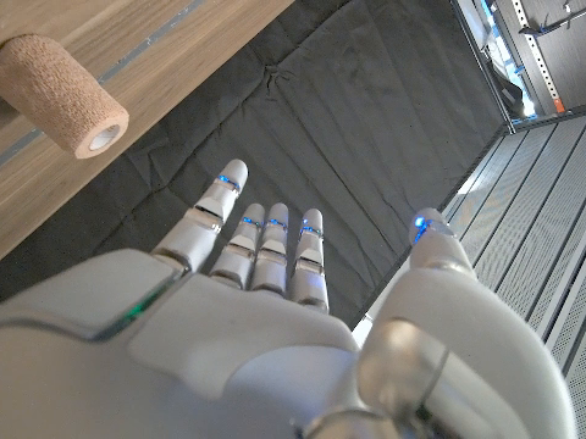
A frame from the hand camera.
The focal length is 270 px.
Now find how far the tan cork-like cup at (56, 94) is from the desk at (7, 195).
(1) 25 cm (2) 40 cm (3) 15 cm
(1) 25 cm

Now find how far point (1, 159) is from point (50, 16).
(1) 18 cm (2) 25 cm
(1) 18 cm

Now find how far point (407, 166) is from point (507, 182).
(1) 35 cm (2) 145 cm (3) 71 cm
(2) 145 cm

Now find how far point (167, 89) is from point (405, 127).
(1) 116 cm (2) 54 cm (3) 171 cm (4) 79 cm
(4) 79 cm

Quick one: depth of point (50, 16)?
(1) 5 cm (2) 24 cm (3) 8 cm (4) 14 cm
(2) 24 cm

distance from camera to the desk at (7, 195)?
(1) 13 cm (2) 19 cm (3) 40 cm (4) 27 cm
(3) 40 cm

